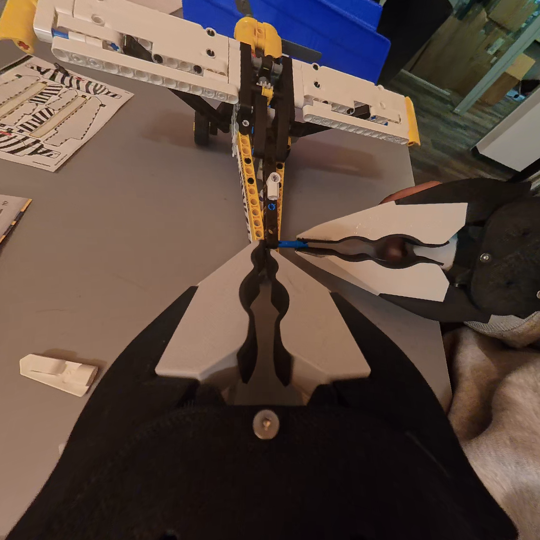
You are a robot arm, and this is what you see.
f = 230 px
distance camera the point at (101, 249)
Approx. 165 mm
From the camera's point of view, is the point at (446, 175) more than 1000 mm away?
Yes
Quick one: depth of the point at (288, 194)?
Approx. 250 mm
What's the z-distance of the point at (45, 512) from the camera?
Approx. 41 mm
